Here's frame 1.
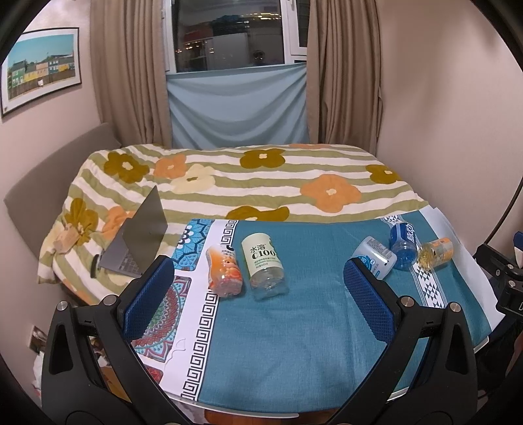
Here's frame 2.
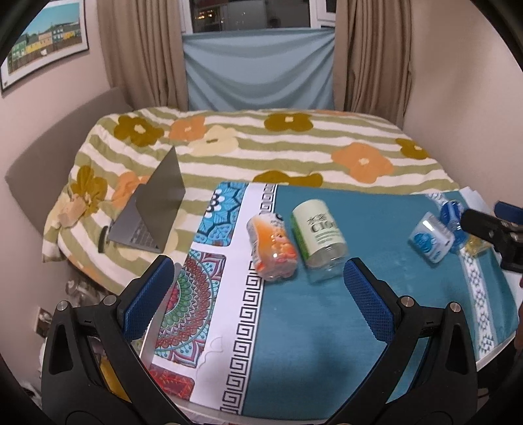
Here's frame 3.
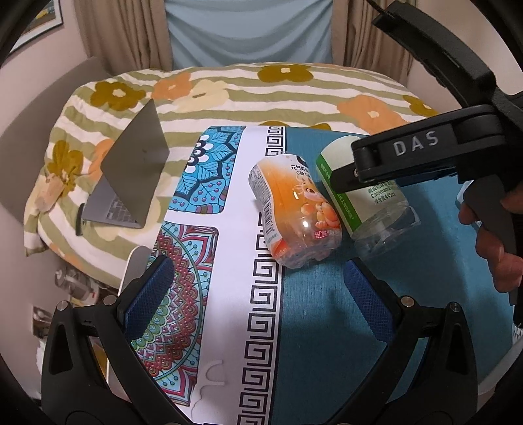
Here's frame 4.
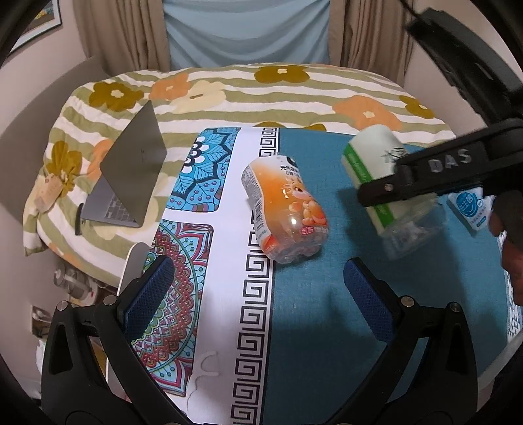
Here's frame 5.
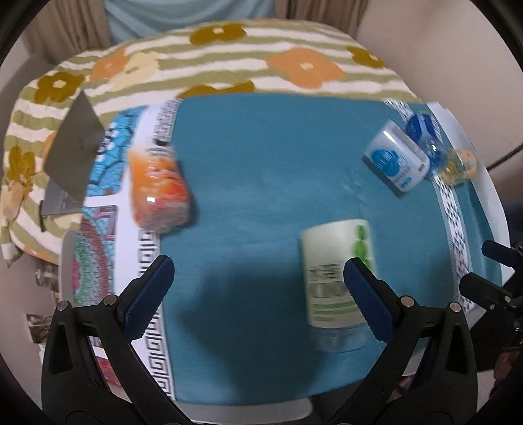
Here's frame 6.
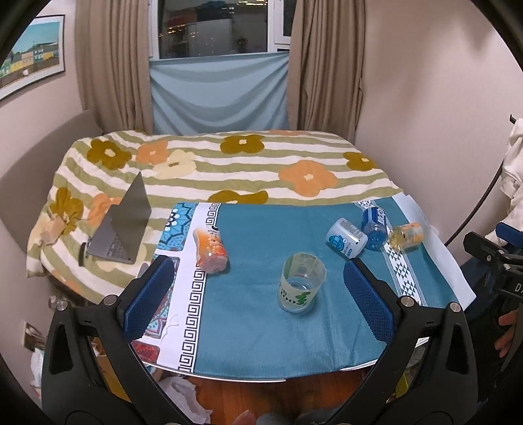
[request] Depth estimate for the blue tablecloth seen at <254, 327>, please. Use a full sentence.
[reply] The distance between the camera and the blue tablecloth seen at <254, 327> comes out to 0.295 m.
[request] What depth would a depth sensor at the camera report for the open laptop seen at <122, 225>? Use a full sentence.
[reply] Measured from the camera, the open laptop seen at <122, 225> is 0.536 m away.
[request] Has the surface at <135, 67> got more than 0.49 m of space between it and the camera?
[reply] yes
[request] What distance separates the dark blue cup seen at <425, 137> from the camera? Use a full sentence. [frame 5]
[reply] The estimated depth of the dark blue cup seen at <425, 137> from the camera is 0.206 m.
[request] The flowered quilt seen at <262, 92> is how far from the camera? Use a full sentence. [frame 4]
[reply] By my estimate, the flowered quilt seen at <262, 92> is 0.747 m from the camera.
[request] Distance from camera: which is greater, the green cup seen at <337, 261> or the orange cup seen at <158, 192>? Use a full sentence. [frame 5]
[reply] Of the green cup seen at <337, 261> and the orange cup seen at <158, 192>, the one sitting further away is the orange cup.
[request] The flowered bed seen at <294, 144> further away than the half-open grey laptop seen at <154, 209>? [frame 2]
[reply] yes
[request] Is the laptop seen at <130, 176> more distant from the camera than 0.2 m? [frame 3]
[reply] yes
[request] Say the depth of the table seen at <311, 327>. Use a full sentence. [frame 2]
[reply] The camera is separated from the table seen at <311, 327> by 0.221 m.
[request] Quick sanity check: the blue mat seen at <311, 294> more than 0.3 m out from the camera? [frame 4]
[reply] no
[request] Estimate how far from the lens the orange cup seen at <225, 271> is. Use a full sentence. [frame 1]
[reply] The orange cup seen at <225, 271> is at a depth of 0.313 m.
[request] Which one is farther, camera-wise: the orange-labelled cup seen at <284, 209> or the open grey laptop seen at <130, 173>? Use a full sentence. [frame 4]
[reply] Depth comparison of the orange-labelled cup seen at <284, 209> and the open grey laptop seen at <130, 173>: the farther is the open grey laptop.
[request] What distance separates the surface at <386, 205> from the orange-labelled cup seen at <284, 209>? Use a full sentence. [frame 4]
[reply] The real-world distance between the surface at <386, 205> and the orange-labelled cup seen at <284, 209> is approximately 0.077 m.
